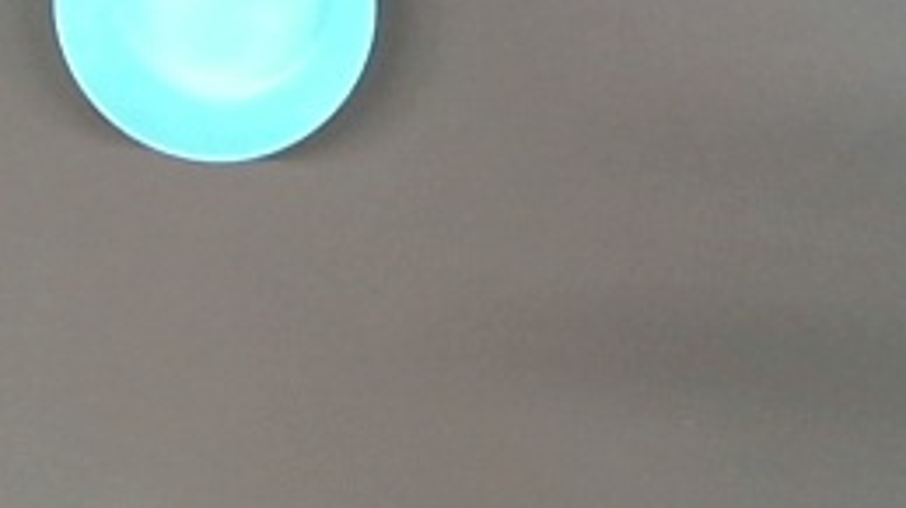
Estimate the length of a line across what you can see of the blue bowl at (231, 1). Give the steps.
True span ≈ 12.2 cm
Opposite edges: (54, 1), (376, 1)
Span in the image = 376 - 54 = 322 px
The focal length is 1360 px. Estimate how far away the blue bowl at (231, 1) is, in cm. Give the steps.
Distance from the camera = focal length × true span / span in the image = 1360 × 12.2 / 322 = 51.5 cm
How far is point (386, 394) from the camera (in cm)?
59.5
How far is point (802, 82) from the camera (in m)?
0.558
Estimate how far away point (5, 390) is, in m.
0.592
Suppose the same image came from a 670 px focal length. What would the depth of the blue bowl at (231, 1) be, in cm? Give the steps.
Distance from the camera = focal length × true span / span in the image = 670 × 12.2 / 322 = 25.4 cm
